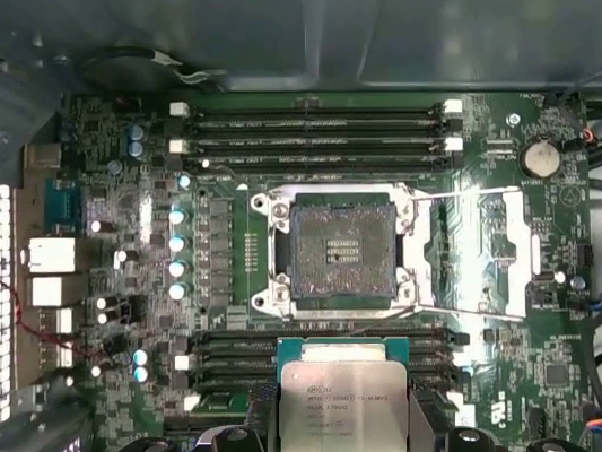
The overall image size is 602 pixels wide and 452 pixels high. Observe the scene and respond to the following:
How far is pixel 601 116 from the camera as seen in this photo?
0.266 metres

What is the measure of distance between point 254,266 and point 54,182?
4.74 inches

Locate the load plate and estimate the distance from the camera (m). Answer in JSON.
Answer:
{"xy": [487, 253], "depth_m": 0.251}

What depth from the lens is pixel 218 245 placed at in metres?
0.249

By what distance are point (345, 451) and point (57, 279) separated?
0.166 meters

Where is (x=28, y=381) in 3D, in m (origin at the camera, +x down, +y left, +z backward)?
(0.078, 0.137, -0.228)

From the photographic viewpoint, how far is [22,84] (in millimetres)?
185

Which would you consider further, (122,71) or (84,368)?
(84,368)

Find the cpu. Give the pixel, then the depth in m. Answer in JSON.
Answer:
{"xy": [340, 416], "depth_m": 0.149}

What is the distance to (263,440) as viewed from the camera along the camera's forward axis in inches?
4.53

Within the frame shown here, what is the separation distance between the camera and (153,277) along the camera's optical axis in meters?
0.255

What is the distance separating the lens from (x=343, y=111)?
0.251 m

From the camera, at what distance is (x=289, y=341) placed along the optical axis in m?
0.154

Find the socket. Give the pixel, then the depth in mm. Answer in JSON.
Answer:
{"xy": [340, 249], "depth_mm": 251}

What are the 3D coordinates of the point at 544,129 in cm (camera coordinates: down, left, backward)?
(-5.6, -14.1, -25.2)

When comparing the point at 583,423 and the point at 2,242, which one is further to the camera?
the point at 583,423

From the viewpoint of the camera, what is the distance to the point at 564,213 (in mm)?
251

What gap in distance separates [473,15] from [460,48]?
3.0 cm

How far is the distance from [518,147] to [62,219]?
10.23 inches

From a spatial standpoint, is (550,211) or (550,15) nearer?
(550,15)
